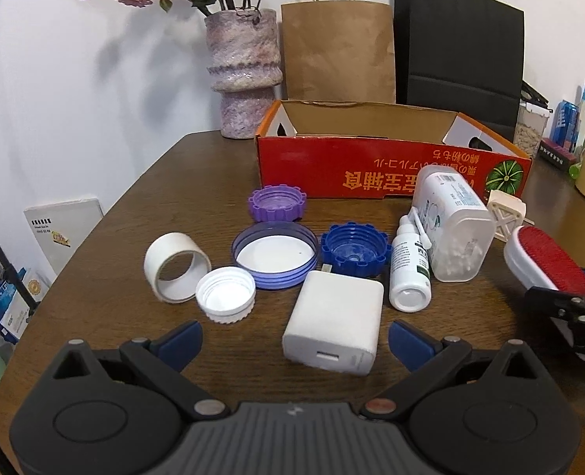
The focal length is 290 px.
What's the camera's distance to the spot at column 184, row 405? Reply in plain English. The estimated depth of the spot at column 184, row 405 from the camera is 57 mm.
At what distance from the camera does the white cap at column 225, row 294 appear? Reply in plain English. The white cap at column 225, row 294 sits 185 mm from the camera.
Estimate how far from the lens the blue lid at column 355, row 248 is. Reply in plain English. Along the camera's viewing axis, the blue lid at column 355, row 248 is 227 mm out.
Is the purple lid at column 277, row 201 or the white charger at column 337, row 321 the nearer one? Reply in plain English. The nearer to the camera, of the purple lid at column 277, row 201 and the white charger at column 337, row 321, is the white charger.
